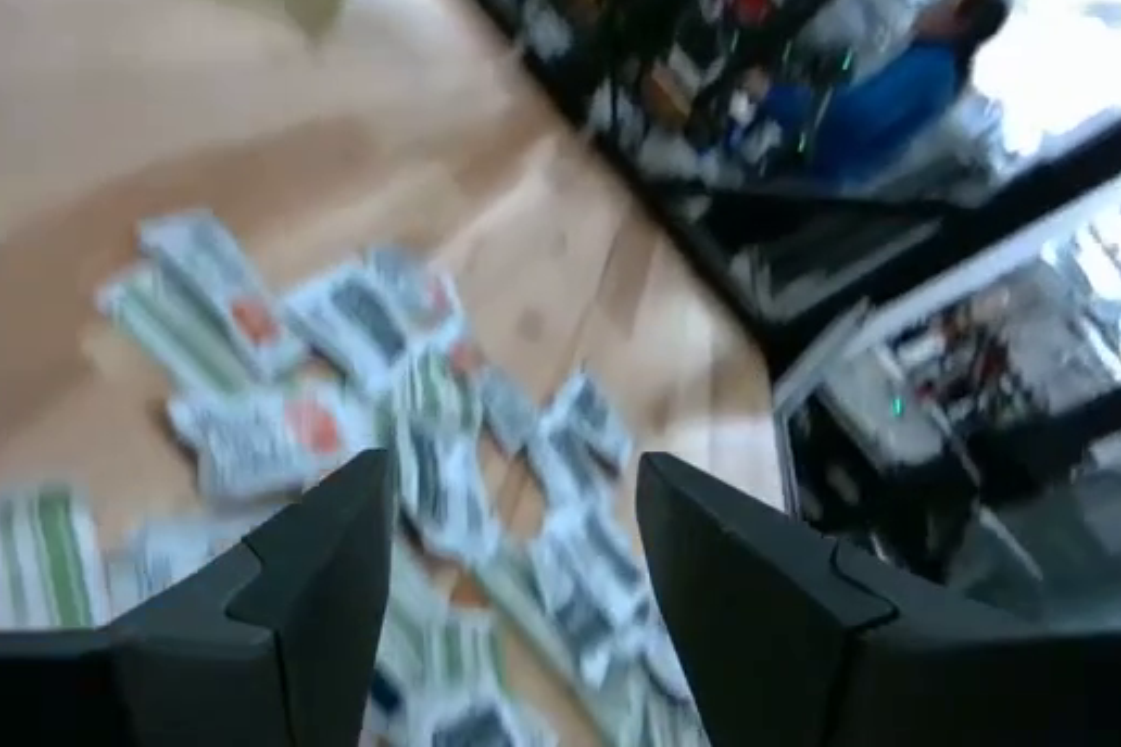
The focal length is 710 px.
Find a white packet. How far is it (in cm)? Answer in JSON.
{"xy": [190, 246], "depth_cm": 22.9}
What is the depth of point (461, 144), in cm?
45.7
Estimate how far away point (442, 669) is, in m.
0.21
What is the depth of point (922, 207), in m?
0.67
